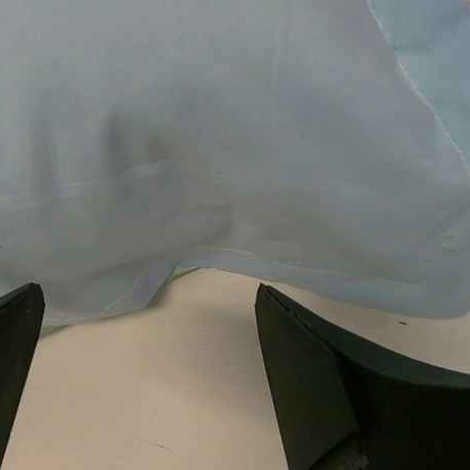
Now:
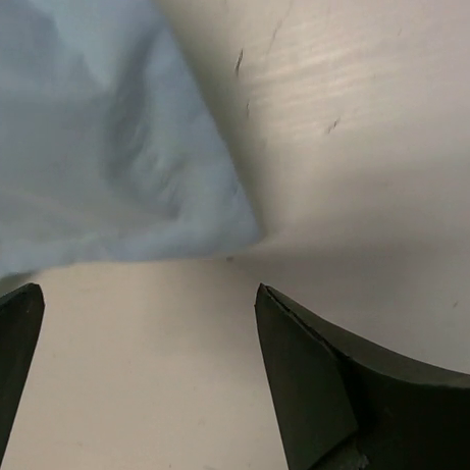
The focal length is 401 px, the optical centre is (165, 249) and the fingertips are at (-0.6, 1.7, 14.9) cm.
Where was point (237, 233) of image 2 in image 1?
[444, 305]
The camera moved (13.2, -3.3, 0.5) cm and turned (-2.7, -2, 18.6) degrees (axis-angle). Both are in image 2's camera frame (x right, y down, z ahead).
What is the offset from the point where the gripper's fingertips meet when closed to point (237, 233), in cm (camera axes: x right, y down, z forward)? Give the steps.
Same point in image 1: (444, 305)
Lens distortion: small
Corrected for the turn = (444, 305) rotated by (2.7, 2, -18.6) degrees = (465, 191)
Shift in x = 465 - 237 = 228 px
Pixels from centre = 465 - 165 = 300 px
Depth = (focal length × move right - pixels from centre × move ahead) / shift = (401 × 13.2 - 300 × 0.5) / 228 = (5293.2 - 150) / 228 = 5143.2 / 228 = 22.6 cm
Right of the camera = (x - centre x) × depth / focal length = (237 - 165) × 22.6 / 401 = 4.1 cm
Down from the camera = (y - centre y) × depth / focal length = (233 - 249) × 22.6 / 401 = -0.9 cm
Offset = (right, down, depth) - fingertips = (4.1, -0.9, 22.6) - (-0.6, 1.7, 14.9) = (4.7, -2.6, 7.7) cm
If I closed now, would that point be between the fingertips? no
